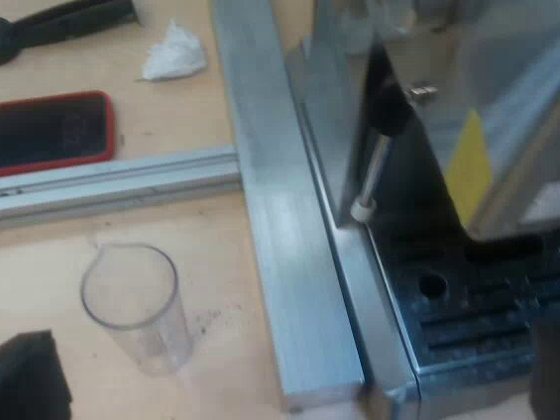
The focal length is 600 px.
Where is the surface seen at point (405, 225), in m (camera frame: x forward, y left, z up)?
(0.414, -0.087, -0.011)

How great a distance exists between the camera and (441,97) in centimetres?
21.8

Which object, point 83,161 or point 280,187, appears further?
point 83,161

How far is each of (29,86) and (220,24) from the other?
18.4 centimetres

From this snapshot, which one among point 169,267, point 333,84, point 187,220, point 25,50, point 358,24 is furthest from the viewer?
point 25,50

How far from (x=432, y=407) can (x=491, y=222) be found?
20.6 centimetres

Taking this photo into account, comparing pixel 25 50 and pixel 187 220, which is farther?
pixel 25 50

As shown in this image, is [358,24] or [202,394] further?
[202,394]

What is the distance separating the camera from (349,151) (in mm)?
360

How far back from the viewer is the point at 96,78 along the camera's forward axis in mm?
560

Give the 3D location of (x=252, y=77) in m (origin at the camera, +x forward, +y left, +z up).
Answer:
(0.497, 0.023, 0.108)

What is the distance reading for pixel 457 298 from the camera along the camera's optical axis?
387mm

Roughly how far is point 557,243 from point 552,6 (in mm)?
297

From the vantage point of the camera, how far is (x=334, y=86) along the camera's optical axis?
0.375 metres

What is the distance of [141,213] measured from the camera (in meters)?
0.485

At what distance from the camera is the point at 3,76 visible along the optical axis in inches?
22.01

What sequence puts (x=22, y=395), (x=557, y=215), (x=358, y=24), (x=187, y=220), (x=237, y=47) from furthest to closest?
(x=237, y=47)
(x=187, y=220)
(x=358, y=24)
(x=557, y=215)
(x=22, y=395)

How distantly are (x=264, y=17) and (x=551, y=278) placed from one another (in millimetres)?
319

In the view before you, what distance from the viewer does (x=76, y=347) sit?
42.6 centimetres

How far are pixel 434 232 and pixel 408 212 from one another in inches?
0.88

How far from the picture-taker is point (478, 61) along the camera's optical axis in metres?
0.190

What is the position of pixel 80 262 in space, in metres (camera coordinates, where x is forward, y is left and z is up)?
(0.461, 0.152, -0.041)

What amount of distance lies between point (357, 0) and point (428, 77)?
3.51 inches
